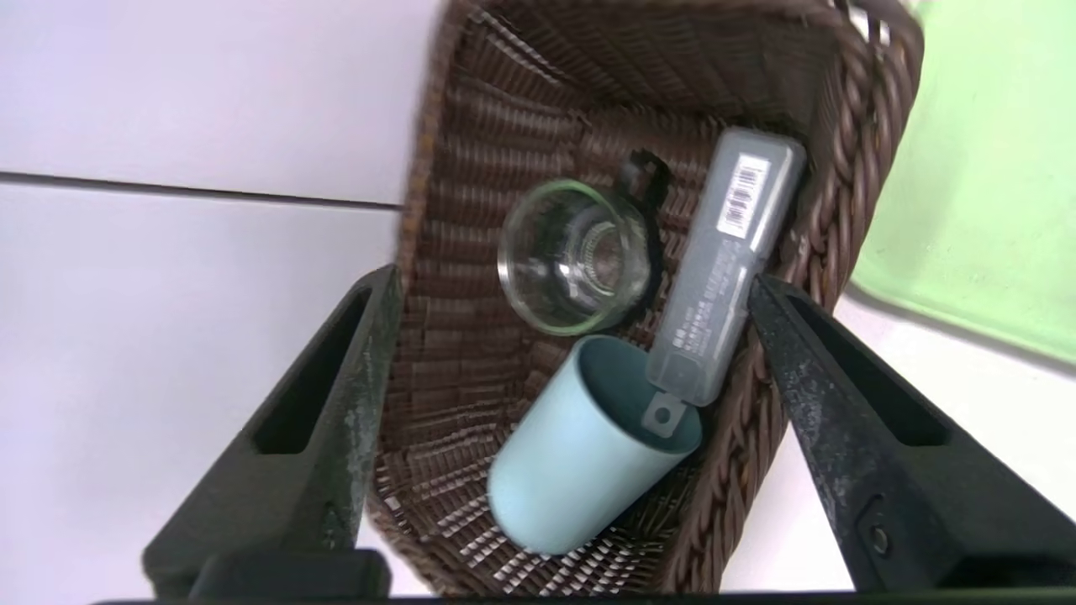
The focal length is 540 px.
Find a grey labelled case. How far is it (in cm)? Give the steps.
Pixel: (723, 260)
Edge pixels: (679, 399), (768, 134)
Span in pixels = √((768 - 679)² + (399 - 134)²) = 280 px
True span ≈ 10.9 cm
Depth = focal length × true span / span in pixels = 540 × 10.9 / 280 = 21.0 cm
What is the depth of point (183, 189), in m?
0.208
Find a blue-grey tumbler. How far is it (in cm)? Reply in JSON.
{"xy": [555, 470], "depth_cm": 23.8}
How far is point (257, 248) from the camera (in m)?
0.236
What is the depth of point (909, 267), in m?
0.223
